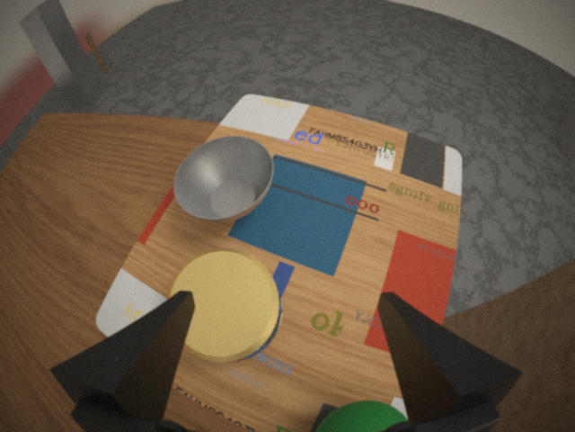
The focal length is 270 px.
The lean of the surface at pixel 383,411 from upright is 26°.
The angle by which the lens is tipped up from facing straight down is 29°.
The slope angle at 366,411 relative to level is 64°.
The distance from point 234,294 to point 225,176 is 131mm.
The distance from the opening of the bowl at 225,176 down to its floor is 39mm.
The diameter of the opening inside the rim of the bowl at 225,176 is 88mm.
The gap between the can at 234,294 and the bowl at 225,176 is 22mm.
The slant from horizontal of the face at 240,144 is 69°.
